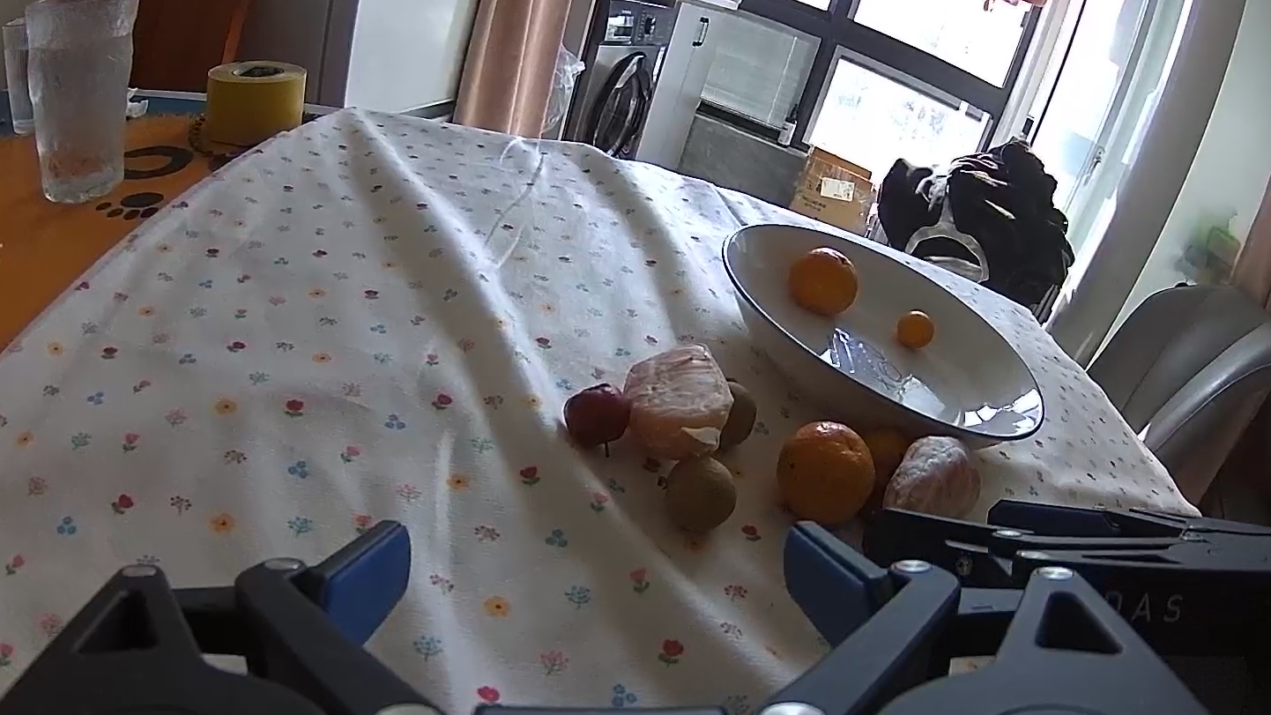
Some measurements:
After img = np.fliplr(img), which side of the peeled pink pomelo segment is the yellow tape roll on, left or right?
right
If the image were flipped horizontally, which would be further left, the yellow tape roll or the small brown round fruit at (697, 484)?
the small brown round fruit
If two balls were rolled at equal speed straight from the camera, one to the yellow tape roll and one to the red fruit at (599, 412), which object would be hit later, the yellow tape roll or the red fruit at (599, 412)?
the yellow tape roll
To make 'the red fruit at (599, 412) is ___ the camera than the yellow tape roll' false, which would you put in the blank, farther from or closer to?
farther from
